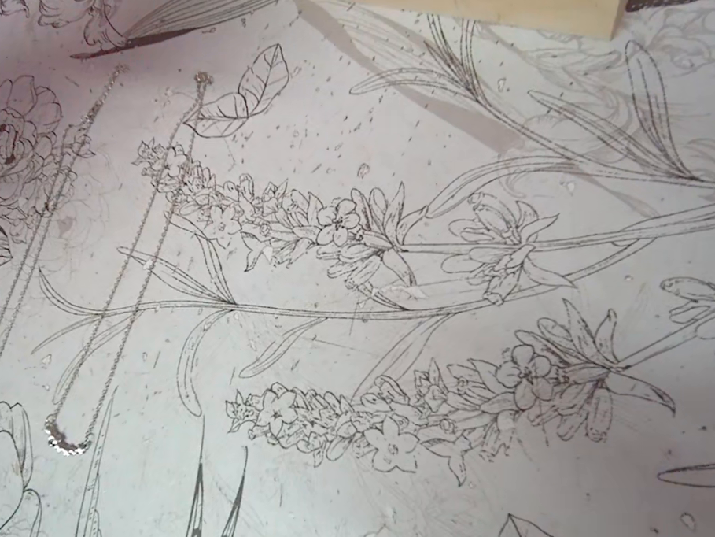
| depth to pixel x=181, y=317 | 10.1 inches |
| measured distance pixel x=607, y=70 to pixel x=120, y=164 | 9.8 inches |
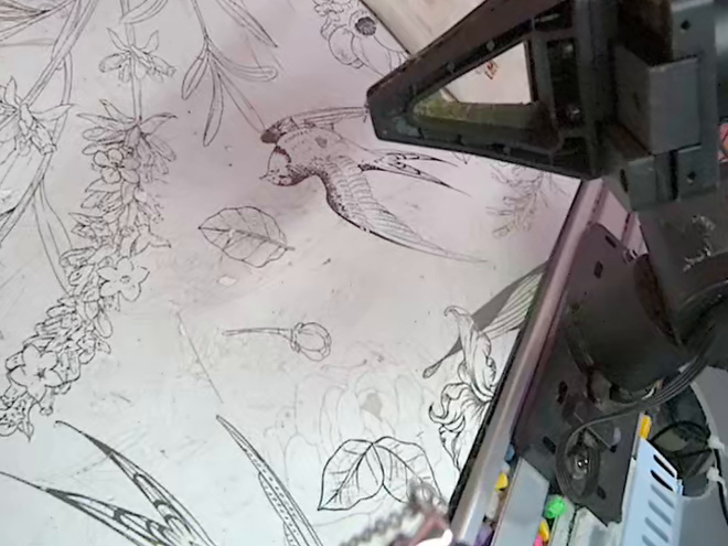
| depth to pixel x=25, y=504 | 11.3 inches |
| measured distance pixel x=416, y=498 to pixel x=720, y=528 | 8.6 inches |
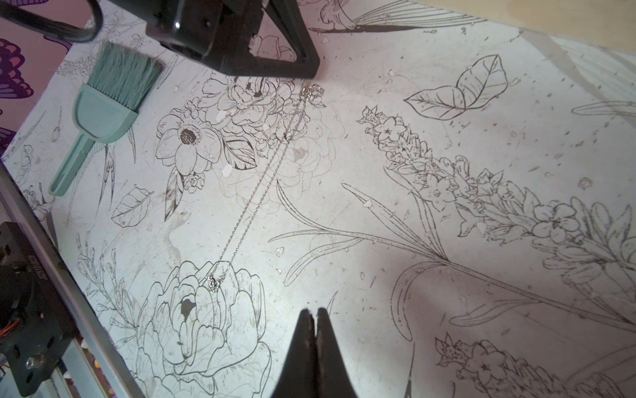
| depth to pixel x=440, y=203 | 5.8 inches |
| measured distance the teal brush at x=103, y=103 to pixel x=508, y=336 | 17.4 inches |
